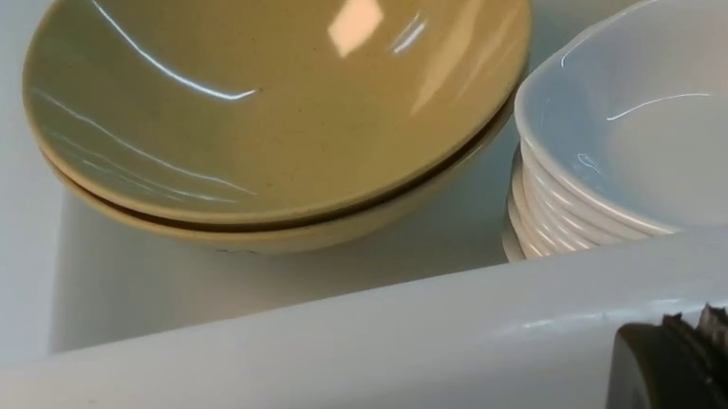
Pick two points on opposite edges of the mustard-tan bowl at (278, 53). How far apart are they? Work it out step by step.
Real size ≈ 21.0 cm
Opposite edges: (28, 117), (527, 0)
Size in the image = √((527 - 28)² + (117 - 0)²) = 513 px
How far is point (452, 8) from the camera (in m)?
0.406
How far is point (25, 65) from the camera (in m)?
0.367
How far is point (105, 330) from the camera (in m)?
0.385
